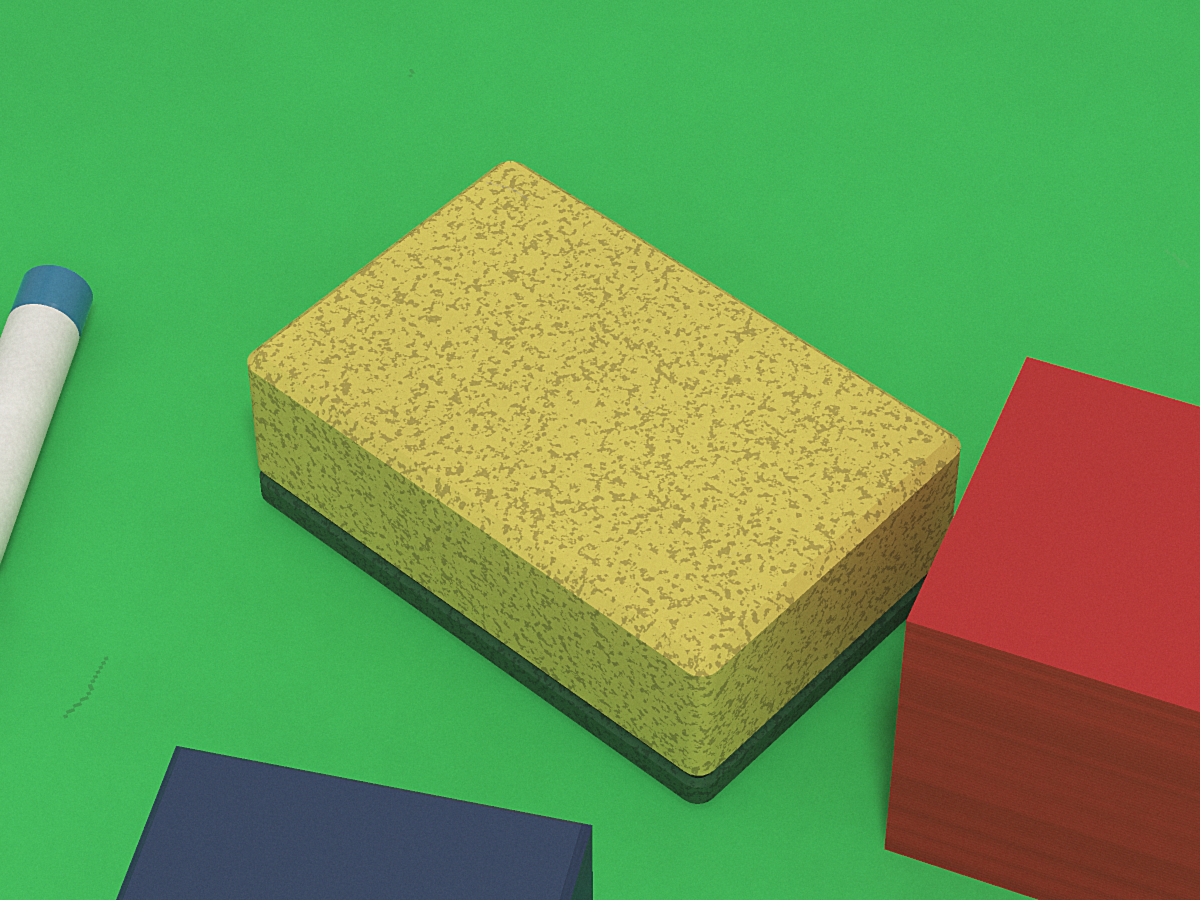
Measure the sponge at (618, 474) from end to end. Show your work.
True size ≈ 9.9 cm
Edge pixels: (346, 280), (868, 652)
Size in the image = √((868 − 346)² + (652 − 280)²) = 641 px
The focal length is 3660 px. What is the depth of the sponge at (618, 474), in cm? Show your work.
Depth = focal length × true size ÷ size in the image = 3660 × 9.9 ÷ 641 = 56.5 cm
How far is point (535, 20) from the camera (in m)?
0.660
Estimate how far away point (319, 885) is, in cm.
46.6
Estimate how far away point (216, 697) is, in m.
0.557
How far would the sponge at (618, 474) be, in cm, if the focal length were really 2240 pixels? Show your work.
Depth = focal length × true size ÷ size in the image = 2240 × 9.9 ÷ 641 = 34.6 cm
